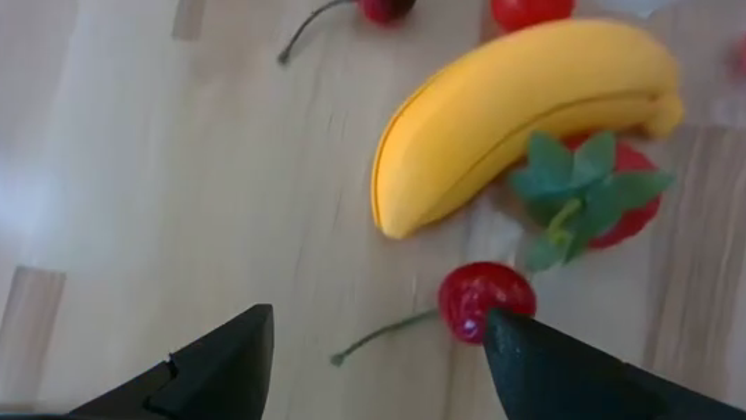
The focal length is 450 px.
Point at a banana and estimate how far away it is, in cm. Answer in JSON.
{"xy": [515, 110], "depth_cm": 11.9}
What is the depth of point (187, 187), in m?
0.163
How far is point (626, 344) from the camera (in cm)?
13.4
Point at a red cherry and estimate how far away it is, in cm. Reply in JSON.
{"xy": [486, 297], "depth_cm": 12.3}
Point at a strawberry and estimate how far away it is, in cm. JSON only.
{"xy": [594, 186], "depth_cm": 11.6}
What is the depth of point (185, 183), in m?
0.163
